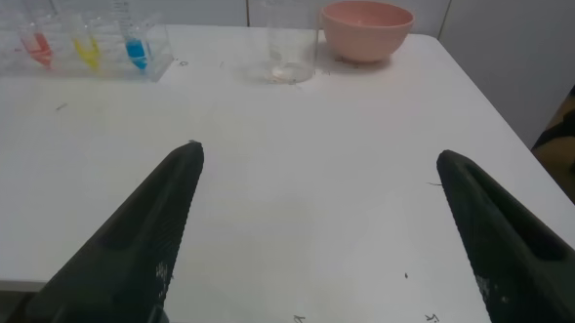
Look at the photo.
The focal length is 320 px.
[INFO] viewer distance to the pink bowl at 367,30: 46.0 centimetres
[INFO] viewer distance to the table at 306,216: 28.2 centimetres
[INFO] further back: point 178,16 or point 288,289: Point 178,16
